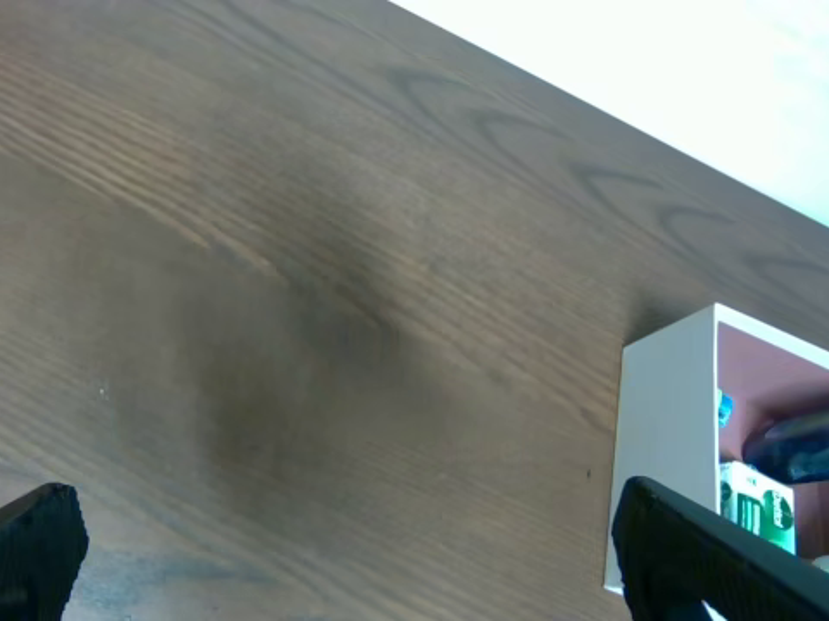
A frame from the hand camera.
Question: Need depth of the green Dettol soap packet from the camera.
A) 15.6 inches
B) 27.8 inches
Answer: A

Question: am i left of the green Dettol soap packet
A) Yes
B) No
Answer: A

